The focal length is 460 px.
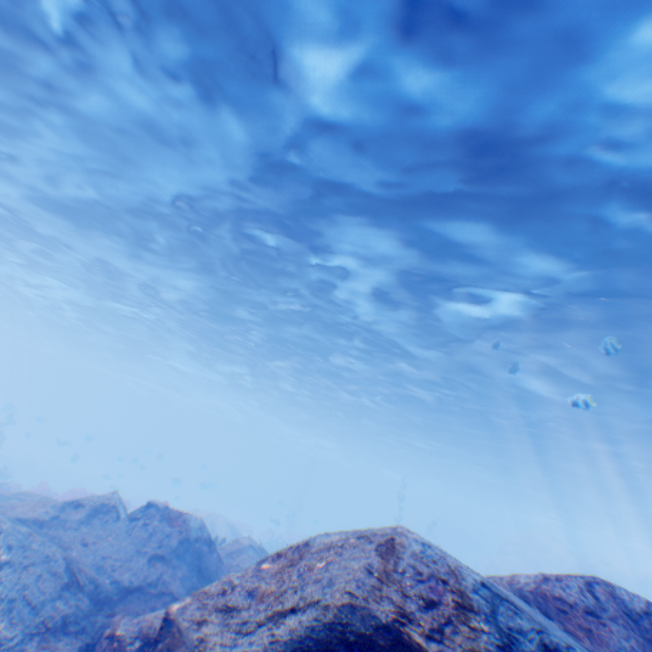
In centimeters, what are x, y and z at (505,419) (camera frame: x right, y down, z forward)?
(938, 489, 2574)

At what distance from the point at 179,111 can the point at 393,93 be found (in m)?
5.34

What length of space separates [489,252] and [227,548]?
10350mm

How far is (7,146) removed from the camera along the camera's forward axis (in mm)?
14732

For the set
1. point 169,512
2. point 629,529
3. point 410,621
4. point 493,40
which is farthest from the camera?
point 629,529

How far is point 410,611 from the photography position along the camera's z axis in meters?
3.50

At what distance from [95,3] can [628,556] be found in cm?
7674

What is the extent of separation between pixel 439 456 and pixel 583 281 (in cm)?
3196

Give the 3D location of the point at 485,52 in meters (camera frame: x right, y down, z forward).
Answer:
(2.56, -4.49, 7.63)

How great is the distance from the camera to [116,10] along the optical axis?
340 inches

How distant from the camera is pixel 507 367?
17.8 meters

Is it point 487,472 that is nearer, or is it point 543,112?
point 543,112

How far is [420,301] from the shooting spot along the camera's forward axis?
1628 cm

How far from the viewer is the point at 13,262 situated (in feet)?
92.0

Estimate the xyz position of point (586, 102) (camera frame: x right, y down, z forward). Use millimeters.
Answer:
(4311, -3763, 8005)

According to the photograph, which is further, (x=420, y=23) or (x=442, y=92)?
(x=442, y=92)

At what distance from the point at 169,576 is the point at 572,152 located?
11180 millimetres

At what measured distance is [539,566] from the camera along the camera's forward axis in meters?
37.4

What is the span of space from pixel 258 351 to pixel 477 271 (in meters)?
18.0

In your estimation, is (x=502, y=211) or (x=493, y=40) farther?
(x=502, y=211)

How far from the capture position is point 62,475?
44948 millimetres

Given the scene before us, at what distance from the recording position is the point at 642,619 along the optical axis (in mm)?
5191

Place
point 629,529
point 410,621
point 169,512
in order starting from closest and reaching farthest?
point 410,621, point 169,512, point 629,529
